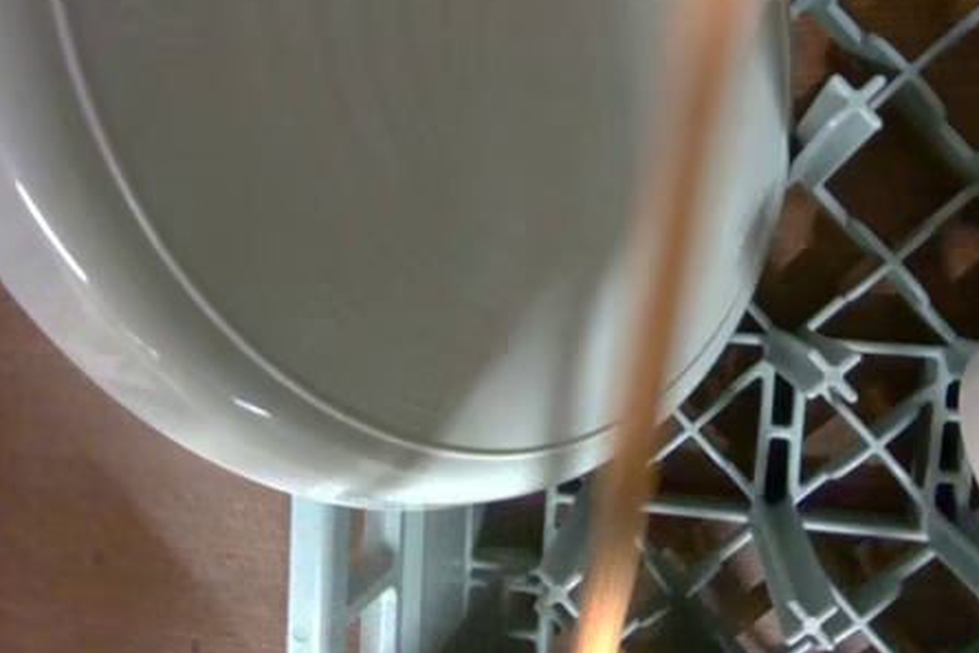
offset to the white plate at (282, 137), gripper frame:
left 44 millimeters, up 52 millimeters, forward 37 millimeters
